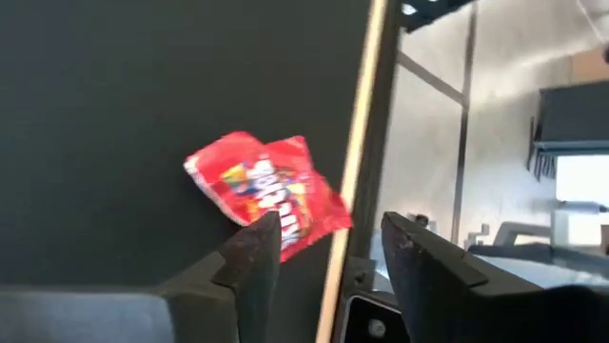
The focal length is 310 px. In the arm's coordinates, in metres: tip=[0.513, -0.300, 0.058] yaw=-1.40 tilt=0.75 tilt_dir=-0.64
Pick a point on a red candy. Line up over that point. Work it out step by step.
Red candy: at (257, 177)
Going straight down, the gripper lands at: (284, 225)
Gap right in the picture ≈ -0.015 m
Gap up in the picture ≈ 0.021 m
Picture right, in the arm's axes = (cos(yaw), sin(yaw)) = (cos(-1.40), sin(-1.40)) = (0.170, -0.985)
Picture up, in the arm's axes = (-sin(yaw), cos(yaw)) = (0.985, 0.170)
Move = gap right · picture right + gap up · picture up = -0.015 · (0.170, -0.985) + 0.021 · (0.985, 0.170) = (0.018, 0.018) m
Target = tip + move = (0.513, -0.300) + (0.018, 0.018) = (0.531, -0.282) m
Distance to move = √(0.018² + 0.018²) = 0.025 m
Lined up already (within 0.02 m)? 0.025 ≥ 0.02, so no
